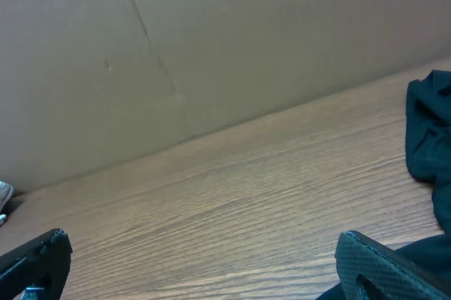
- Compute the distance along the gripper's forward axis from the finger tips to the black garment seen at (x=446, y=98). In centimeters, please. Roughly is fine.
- approximately 30 cm
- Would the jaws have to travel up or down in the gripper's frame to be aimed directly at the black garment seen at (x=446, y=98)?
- down
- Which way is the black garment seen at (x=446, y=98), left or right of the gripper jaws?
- right
